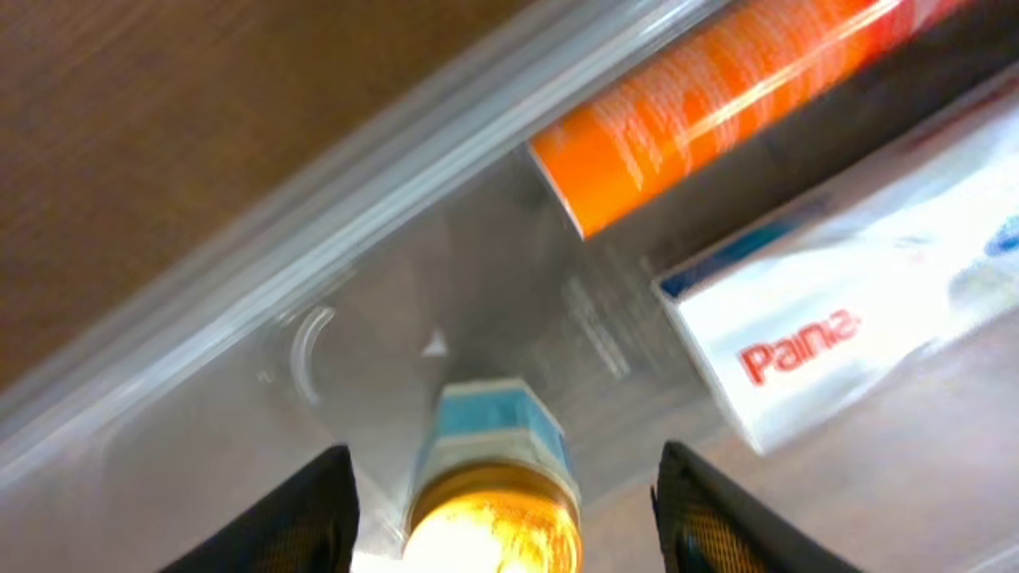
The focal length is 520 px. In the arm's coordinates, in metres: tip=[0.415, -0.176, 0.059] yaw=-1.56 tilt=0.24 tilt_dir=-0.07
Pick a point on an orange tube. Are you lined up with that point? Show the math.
Orange tube: pixel (723, 85)
Going straight down, the gripper lands at: (504, 351)
Offset right in the picture ~ 0.049 m
Offset up in the picture ~ 0.072 m
Picture right, in the arm's axes = (cos(yaw), sin(yaw)) = (cos(-1.56), sin(-1.56)) = (0.011, -1.000)
Picture up, in the arm's axes = (-sin(yaw), cos(yaw)) = (1.000, 0.011)
Move = offset right * picture right + offset up * picture up = 0.049 * (0.011, -1.000) + 0.072 * (1.000, 0.011) = (0.073, -0.048) m
Target = tip + move = (0.415, -0.176) + (0.073, -0.048) = (0.488, -0.224) m
Distance to move = sqrt(0.073**2 + (-0.048)**2) = 0.087 m
Lined up (within 0.02 m)? 0.087 >= 0.02, so no
